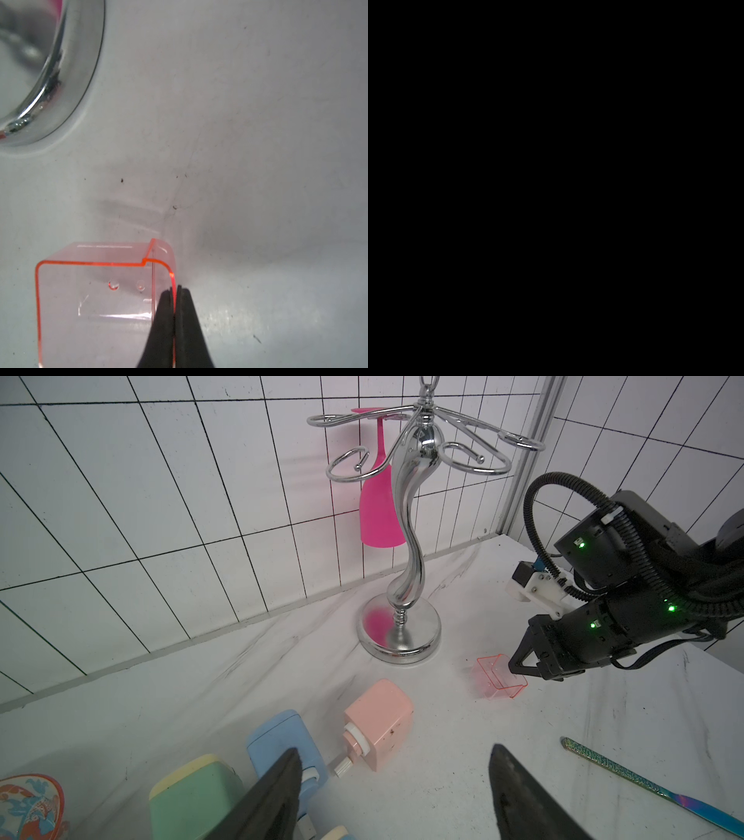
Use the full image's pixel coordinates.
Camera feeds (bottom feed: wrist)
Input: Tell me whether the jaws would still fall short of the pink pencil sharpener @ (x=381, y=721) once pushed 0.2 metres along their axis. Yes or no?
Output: No.
